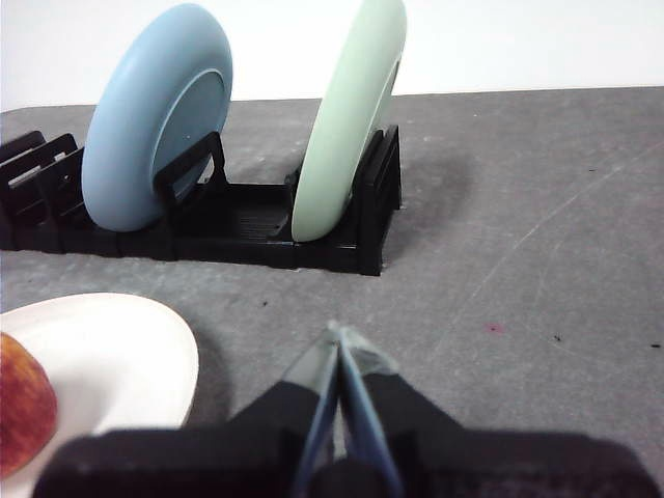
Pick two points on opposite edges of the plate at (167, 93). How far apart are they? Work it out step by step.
Real size ≈ 17.7 cm
Opposite edges: (88, 213), (219, 25)
Apparent size = √((219 - 88)² + (213 - 25)²) = 229 px
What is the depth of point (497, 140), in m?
0.555
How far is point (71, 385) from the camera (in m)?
0.289
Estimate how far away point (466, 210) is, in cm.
42.7
